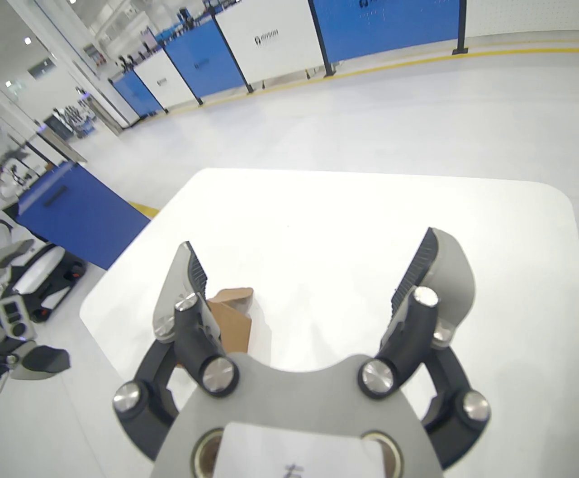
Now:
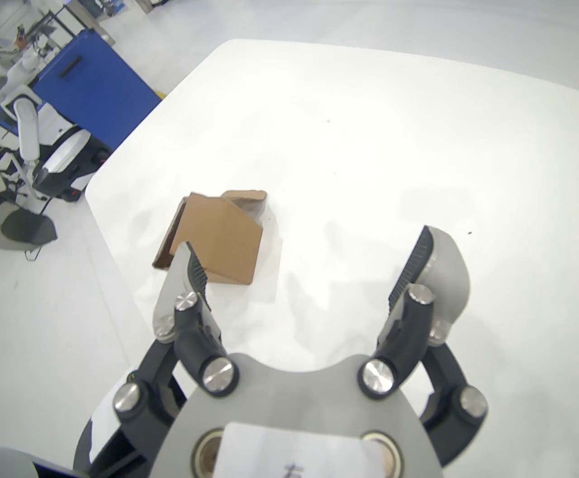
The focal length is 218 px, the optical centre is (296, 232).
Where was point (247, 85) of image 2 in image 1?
[221, 205]
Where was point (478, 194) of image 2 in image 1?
[392, 263]
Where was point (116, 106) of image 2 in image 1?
[97, 224]
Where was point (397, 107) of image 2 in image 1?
[329, 211]
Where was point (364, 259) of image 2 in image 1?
[331, 326]
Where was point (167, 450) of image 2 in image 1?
on the gripper
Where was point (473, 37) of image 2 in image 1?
[382, 129]
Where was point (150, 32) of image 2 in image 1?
[123, 152]
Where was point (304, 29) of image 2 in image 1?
[256, 141]
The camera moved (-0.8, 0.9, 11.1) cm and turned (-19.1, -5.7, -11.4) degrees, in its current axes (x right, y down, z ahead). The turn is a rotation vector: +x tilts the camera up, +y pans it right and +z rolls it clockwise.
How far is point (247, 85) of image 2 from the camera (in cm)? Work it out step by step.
Match in image 1: (221, 205)
Lens distortion: too large to triangulate
Depth by eye ≈ 47.0 cm
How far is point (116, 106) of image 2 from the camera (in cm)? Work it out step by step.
Match in image 1: (97, 224)
Lens distortion: too large to triangulate
Depth by eye ≈ 110.3 cm
